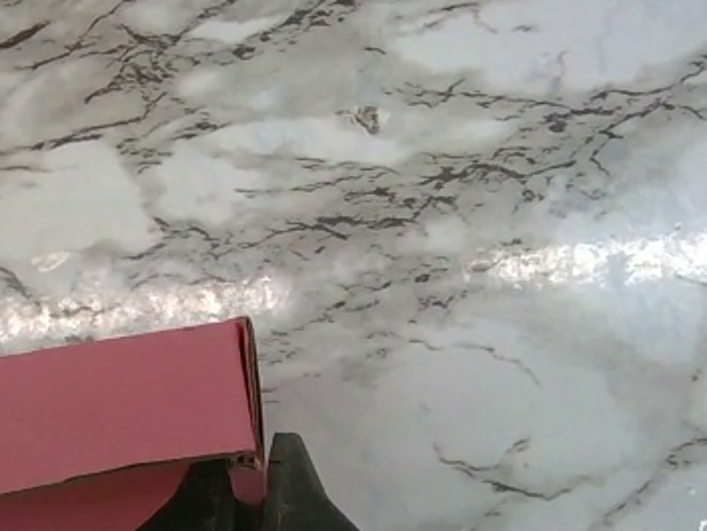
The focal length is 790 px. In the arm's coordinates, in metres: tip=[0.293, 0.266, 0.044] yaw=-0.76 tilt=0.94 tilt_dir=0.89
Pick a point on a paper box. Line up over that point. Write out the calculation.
Paper box: pixel (5, 467)
Where the gripper would land: (281, 445)
Error right in the picture ≈ -0.025 m
Error up in the picture ≈ 0.002 m
Picture right, in the arm's axes = (cos(yaw), sin(yaw)) = (cos(-0.76), sin(-0.76)) = (0.725, -0.689)
Picture up, in the arm's axes = (-sin(yaw), cos(yaw)) = (0.689, 0.725)
Move = error right × picture right + error up × picture up = -0.025 × (0.725, -0.689) + 0.002 × (0.689, 0.725) = (-0.017, 0.019) m
New position = tip + move = (0.293, 0.266) + (-0.017, 0.019) = (0.276, 0.285) m
Length of the move = √((-0.017)² + 0.019²) = 0.025 m
Lined up before moving (within 0.02 m)? 0.025 ≥ 0.02, so no
